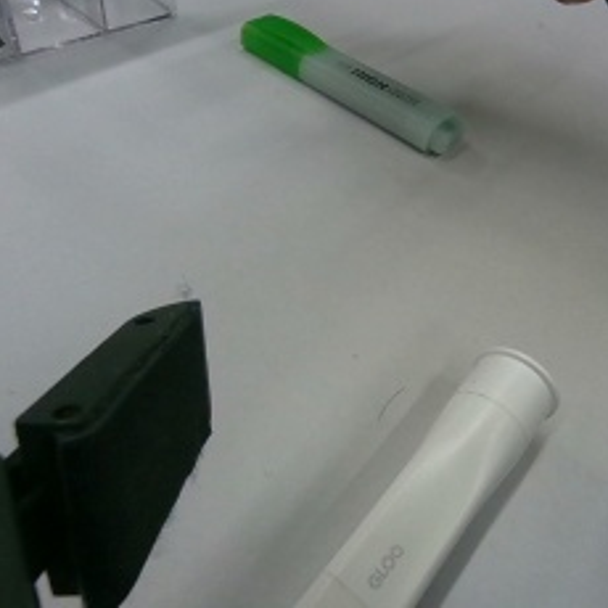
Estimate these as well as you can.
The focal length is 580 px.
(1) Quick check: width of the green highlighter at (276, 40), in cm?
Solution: 2.1 cm
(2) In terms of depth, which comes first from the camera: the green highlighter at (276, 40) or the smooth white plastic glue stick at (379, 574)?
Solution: The smooth white plastic glue stick
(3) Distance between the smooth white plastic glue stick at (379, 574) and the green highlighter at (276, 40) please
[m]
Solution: 0.243 m
